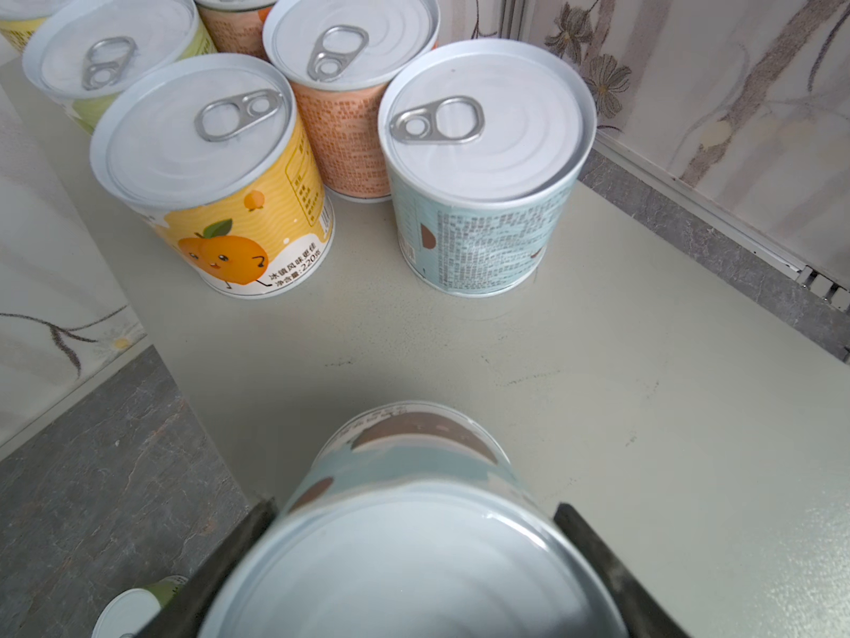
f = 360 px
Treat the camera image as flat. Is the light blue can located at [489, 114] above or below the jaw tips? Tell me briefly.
The light blue can located at [489, 114] appears above the jaw tips in the camera image.
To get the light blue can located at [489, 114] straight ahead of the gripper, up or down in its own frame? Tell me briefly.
You'd move up.
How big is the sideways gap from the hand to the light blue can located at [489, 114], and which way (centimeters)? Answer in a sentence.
The left/right displacement of the light blue can located at [489, 114] relative to the tool tip is 2.9 centimeters right.
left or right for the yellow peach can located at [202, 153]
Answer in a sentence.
Measured against the claw, the yellow peach can located at [202, 153] lies left.
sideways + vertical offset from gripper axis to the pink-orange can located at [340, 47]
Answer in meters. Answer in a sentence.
It's 0.029 meters left and 0.115 meters up in the gripper's frame.
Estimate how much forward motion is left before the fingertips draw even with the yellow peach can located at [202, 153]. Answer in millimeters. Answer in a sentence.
Only counting the approach direction, the yellow peach can located at [202, 153] is forward of the fingertip plane by 82 millimeters.
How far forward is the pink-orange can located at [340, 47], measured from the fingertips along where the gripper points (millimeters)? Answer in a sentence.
Projected onto the approach axis, the distance from the fingertips to the pink-orange can located at [340, 47] comes to 120 millimeters.
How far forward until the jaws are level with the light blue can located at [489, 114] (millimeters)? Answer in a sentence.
The axial distance from the jaws to the light blue can located at [489, 114] is 84 millimeters.
